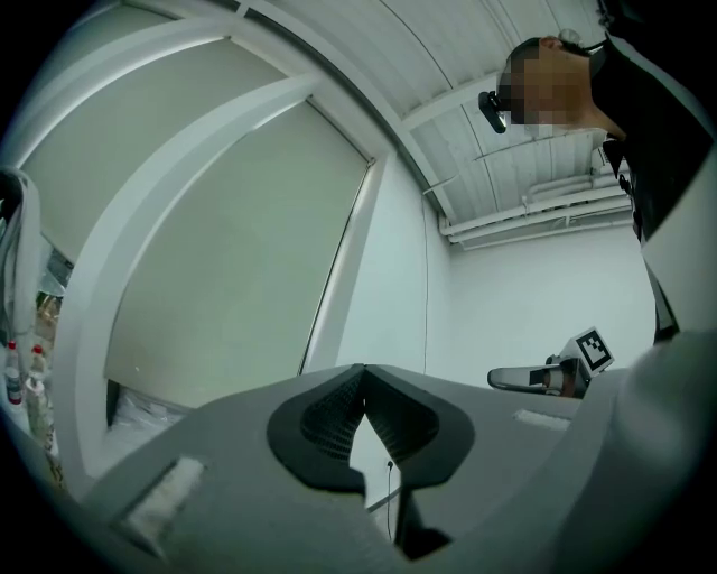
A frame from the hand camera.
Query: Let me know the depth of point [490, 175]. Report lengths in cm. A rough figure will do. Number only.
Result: 123
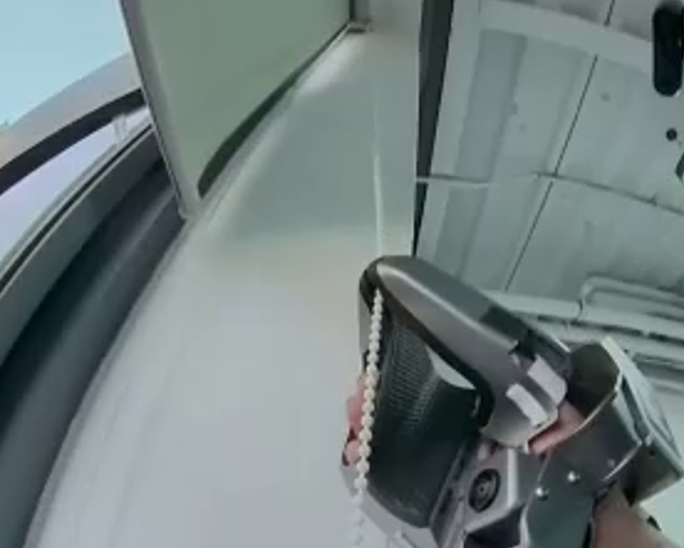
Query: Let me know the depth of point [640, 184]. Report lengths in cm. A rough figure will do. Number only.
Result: 150
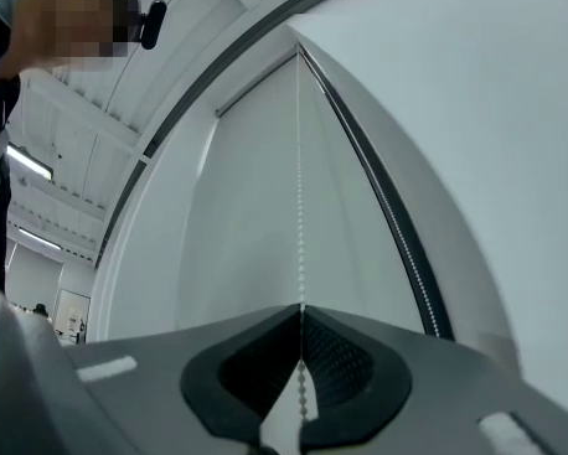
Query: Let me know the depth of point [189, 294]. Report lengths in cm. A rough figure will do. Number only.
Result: 56
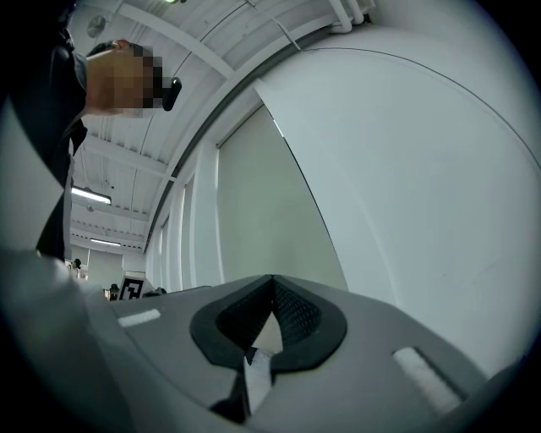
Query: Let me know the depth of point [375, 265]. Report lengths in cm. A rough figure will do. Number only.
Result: 22
